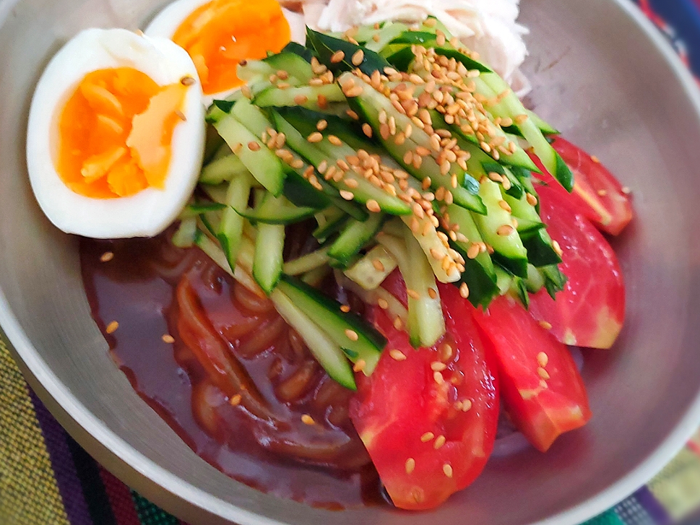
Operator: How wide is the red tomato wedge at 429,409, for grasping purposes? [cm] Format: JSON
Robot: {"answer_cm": 3.4}
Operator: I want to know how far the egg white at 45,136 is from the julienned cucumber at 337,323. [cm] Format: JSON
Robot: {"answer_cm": 8.6}
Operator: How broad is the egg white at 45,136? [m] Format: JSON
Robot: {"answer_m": 0.044}
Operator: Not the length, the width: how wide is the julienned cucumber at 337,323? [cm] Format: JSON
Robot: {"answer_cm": 0.7}
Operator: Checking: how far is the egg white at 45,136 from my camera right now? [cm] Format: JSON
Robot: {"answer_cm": 21.3}
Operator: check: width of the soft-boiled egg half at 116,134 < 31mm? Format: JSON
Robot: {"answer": false}
